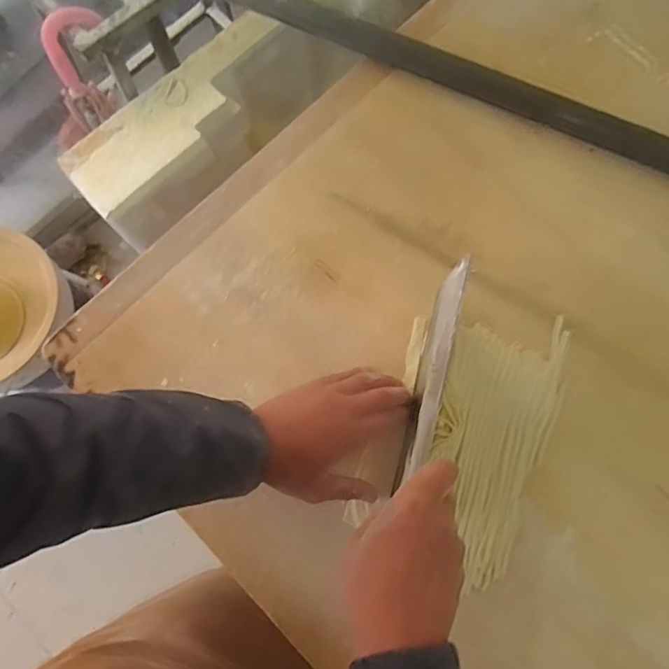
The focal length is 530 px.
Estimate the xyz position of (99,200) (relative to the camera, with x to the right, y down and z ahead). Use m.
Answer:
(-0.295, -0.168, 0.661)

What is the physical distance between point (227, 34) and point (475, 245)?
0.476 m

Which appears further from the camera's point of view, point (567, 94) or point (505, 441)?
point (567, 94)

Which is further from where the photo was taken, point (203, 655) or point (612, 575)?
point (203, 655)

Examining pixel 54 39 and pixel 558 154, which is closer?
pixel 558 154

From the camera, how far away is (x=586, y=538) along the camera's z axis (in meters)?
0.484

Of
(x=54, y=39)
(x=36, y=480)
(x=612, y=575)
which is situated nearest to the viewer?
(x=36, y=480)

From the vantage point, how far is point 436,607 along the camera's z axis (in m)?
0.335

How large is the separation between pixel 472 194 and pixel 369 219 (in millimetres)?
110

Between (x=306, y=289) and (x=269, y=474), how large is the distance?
0.189 metres

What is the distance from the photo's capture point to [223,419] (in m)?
0.406

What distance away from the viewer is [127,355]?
1.701 feet

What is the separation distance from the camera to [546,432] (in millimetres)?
495

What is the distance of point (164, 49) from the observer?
35.32 inches

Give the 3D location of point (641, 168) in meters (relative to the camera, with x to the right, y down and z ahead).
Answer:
(0.317, -0.171, 0.546)

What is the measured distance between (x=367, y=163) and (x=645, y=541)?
0.453 m

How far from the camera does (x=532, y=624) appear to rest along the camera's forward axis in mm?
473

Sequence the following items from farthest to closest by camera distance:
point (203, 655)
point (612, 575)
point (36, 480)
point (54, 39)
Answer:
point (54, 39) > point (203, 655) > point (612, 575) > point (36, 480)

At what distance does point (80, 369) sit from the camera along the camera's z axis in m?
0.518

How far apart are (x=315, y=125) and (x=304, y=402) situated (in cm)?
30.3

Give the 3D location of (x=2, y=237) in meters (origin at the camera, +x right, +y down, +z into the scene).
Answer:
(-0.612, -0.179, 0.974)

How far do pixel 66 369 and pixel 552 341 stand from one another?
0.476 meters

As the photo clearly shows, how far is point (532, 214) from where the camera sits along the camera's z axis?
0.538m
